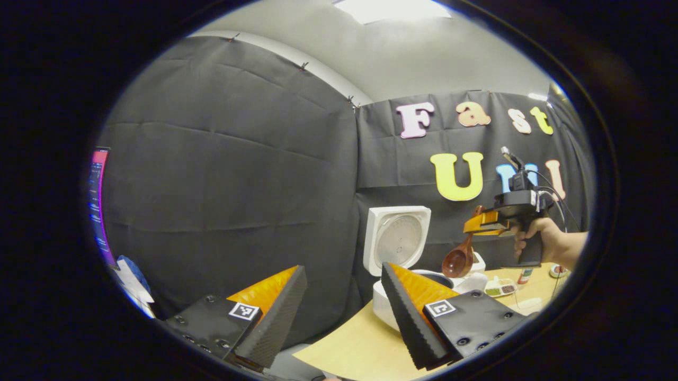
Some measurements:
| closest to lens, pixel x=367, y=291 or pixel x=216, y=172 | pixel x=216, y=172 |
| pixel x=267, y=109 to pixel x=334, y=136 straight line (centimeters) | 54 |
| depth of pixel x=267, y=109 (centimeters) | 69 |
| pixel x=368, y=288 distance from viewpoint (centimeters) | 106 |
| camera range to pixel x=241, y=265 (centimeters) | 58 |
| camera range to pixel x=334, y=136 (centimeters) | 112 |
